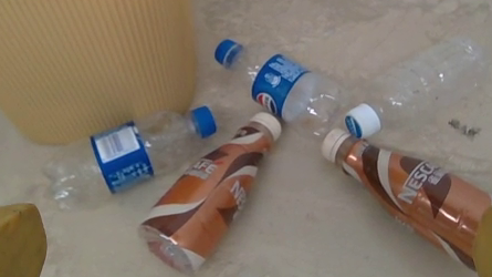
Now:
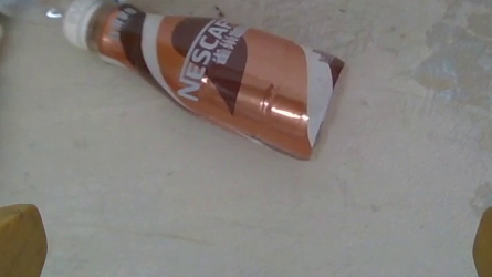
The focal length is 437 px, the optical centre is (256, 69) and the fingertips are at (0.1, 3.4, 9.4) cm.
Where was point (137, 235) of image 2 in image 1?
out of view
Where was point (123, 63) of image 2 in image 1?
[357, 172]
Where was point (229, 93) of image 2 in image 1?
[434, 206]
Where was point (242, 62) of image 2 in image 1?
[447, 188]
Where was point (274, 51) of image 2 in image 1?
[468, 188]
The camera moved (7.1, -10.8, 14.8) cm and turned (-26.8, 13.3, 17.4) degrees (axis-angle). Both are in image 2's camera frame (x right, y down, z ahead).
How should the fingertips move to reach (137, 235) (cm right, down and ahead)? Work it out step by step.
In image 1: out of view, so can't triangulate
Depth by eye ≈ 24.9 cm
Right of the camera = (x - centre x) × depth / focal length = (137 - 256) × 24.9 / 437 = -6.8 cm
Down from the camera = (y - centre y) × depth / focal length = (235 - 69) × 24.9 / 437 = 9.5 cm
Offset = (right, down, depth) - fingertips = (-6.8, 9.5, 24.9) - (0.1, 3.4, 9.4) = (-6.9, 6.1, 15.5) cm
Between the fingers? no
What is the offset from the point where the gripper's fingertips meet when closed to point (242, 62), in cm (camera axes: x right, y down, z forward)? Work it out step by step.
In image 1: (447, 188)
Lens distortion: small
With the camera's turn undone = (447, 188) rotated by (26.8, -13.3, -17.4) degrees = (331, -64)
Disparity in y = -64 - 62 = -126 px
Pixels from centre = -64 - 69 = -133 px
Depth = (focal length × move down - pixels from centre × move ahead) / disparity = (437 × (-10.8) - (-133) × 14.8) / (-126) = (-4719.6 - (-1968.4)) / (-126) = -2751.2 / (-126) = 21.8 cm
Right of the camera = (x - centre x) × depth / focal length = (242 - 256) × 21.8 / 437 = -0.7 cm
Down from the camera = (y - centre y) × depth / focal length = (62 - 69) × 21.8 / 437 = -0.3 cm
Offset = (right, down, depth) - fingertips = (-0.7, -0.3, 21.8) - (0.1, 3.4, 9.4) = (-0.8, -3.7, 12.4) cm
Between the fingers? no
